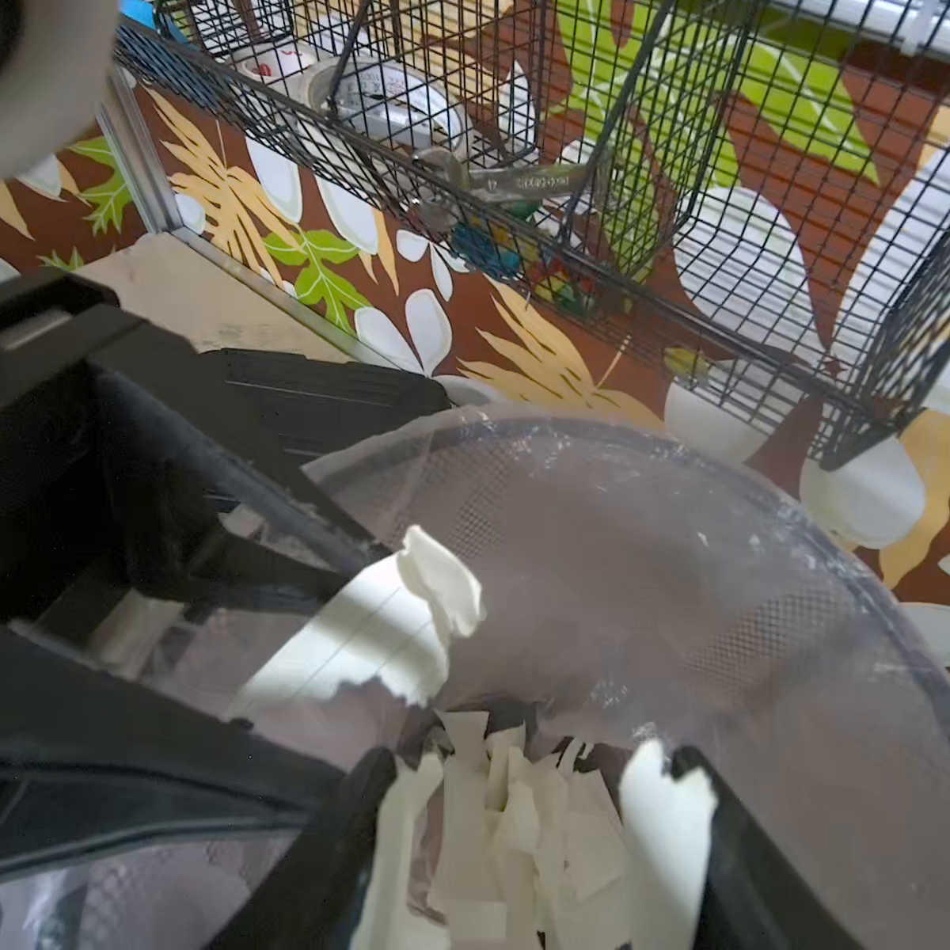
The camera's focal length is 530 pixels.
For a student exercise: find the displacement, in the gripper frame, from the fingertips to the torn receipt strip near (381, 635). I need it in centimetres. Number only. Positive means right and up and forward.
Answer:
[-3.3, 0.5, 2.8]
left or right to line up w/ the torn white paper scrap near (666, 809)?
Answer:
right
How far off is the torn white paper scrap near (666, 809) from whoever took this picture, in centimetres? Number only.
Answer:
8.1
